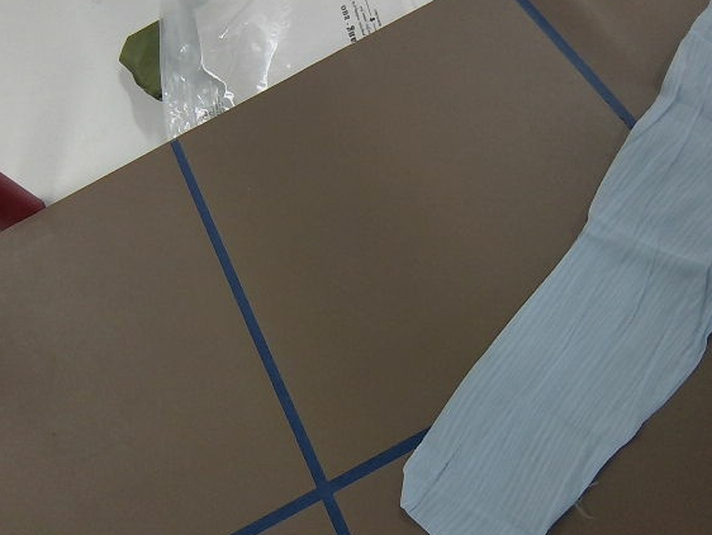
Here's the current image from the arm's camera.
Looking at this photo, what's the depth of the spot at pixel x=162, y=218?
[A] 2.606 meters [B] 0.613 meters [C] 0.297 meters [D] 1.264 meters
B
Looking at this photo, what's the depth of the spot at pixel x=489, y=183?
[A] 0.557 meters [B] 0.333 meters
A
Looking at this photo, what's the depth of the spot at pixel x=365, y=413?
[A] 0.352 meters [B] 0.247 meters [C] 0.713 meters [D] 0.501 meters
D
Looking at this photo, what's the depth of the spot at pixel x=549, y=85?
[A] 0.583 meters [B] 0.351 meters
A
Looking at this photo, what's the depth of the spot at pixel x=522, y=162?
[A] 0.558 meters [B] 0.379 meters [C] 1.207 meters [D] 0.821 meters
A
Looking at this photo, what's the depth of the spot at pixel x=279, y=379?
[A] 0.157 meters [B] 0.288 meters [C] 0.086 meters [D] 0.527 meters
D
